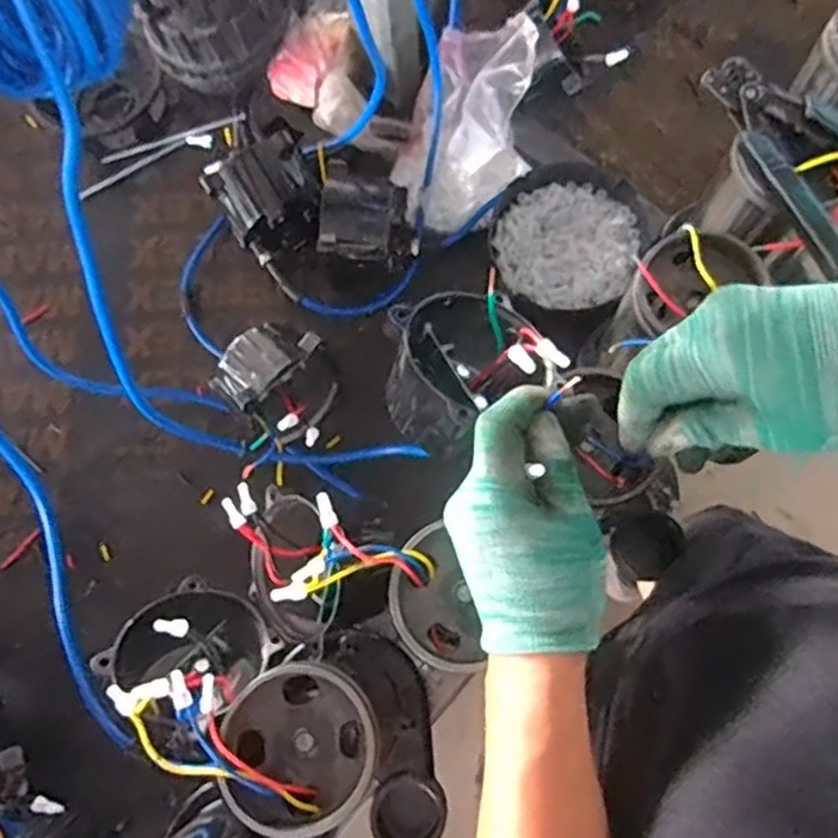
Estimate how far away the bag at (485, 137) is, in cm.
66.2
